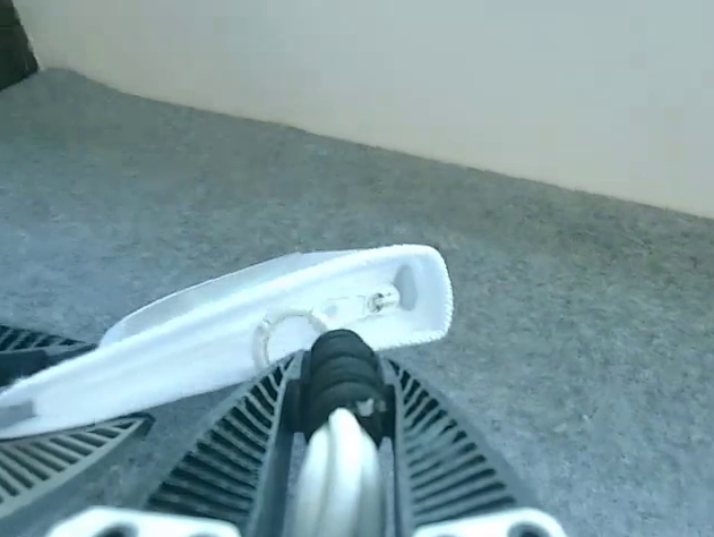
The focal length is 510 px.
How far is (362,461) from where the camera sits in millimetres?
102

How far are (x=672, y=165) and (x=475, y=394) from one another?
10.94 inches

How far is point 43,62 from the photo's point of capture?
67.2 cm

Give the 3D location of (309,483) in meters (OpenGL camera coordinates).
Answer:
(-0.009, -0.042, -0.101)

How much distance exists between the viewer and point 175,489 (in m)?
0.083

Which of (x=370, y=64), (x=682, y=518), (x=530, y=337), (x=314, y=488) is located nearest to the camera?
(x=314, y=488)

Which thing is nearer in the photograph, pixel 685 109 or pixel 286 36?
pixel 685 109

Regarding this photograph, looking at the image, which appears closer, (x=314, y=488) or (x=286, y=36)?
(x=314, y=488)

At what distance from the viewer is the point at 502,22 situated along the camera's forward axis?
40.4 cm

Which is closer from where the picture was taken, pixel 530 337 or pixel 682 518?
pixel 682 518

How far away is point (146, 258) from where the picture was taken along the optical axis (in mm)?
373

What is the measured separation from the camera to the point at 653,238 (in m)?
0.401

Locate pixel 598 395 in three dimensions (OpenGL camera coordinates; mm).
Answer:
(134, -71, -281)

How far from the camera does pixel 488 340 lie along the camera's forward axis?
31.3 centimetres

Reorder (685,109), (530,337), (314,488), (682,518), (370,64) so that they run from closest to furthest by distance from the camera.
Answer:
(314,488) → (682,518) → (530,337) → (685,109) → (370,64)

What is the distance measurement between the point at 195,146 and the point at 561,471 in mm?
432

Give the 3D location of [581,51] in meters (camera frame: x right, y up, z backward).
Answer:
(0.173, 0.168, -0.392)

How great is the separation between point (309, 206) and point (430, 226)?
0.103 m

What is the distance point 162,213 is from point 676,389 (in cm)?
38.0

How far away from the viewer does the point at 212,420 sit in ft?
0.328

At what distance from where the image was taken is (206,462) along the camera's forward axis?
0.089m

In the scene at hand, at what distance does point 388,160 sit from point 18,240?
31.5 cm

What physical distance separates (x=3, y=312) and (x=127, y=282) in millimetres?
73
